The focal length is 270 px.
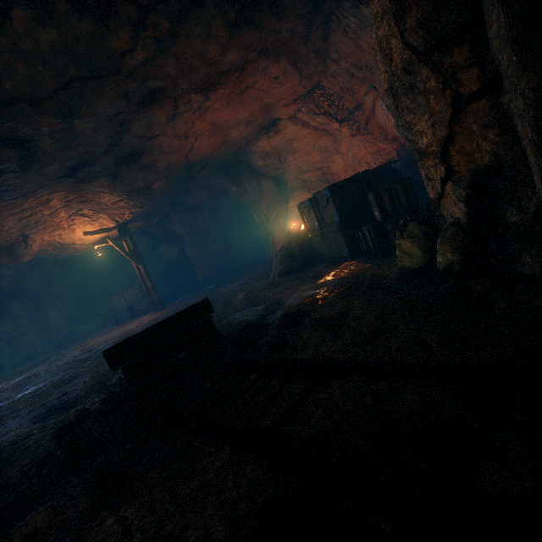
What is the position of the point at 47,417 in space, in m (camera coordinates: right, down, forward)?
(-3.21, 2.11, 3.90)

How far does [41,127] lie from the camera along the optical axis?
5082 millimetres

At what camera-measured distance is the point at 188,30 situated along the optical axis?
4.44 meters

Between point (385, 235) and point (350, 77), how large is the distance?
4.86m

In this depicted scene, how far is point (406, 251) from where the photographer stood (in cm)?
348

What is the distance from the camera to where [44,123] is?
5016 millimetres

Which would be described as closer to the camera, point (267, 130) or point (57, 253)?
point (267, 130)

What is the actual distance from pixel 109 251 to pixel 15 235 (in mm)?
8219

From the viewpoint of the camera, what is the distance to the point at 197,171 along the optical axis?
1169cm

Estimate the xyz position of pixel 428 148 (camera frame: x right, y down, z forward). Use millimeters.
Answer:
(1684, -1311, 2904)

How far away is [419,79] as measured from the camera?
2.57 meters

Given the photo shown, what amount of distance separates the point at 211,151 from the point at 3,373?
17142 millimetres

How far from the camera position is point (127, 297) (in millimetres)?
16219

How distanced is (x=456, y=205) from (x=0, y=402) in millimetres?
10465

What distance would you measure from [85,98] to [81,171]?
11.5ft

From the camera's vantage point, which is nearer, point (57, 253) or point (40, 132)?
point (40, 132)

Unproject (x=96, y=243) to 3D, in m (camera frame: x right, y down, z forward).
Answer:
(-8.17, -1.29, 12.66)

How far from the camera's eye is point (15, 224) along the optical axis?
32.7 feet

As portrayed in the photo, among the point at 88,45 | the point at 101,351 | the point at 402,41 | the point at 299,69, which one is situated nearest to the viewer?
the point at 402,41

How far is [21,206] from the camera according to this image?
9.20 metres

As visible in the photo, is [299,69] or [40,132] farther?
[299,69]

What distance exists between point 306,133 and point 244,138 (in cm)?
238

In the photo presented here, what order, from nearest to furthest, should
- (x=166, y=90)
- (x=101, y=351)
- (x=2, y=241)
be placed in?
1. (x=166, y=90)
2. (x=101, y=351)
3. (x=2, y=241)
